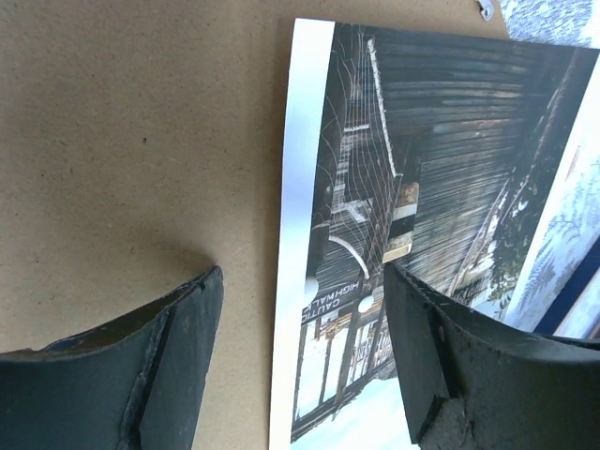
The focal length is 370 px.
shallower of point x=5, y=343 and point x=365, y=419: point x=5, y=343
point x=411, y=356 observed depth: 110 mm
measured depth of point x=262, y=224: 160 mm
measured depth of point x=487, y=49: 197 mm
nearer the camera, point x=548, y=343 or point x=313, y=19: point x=548, y=343
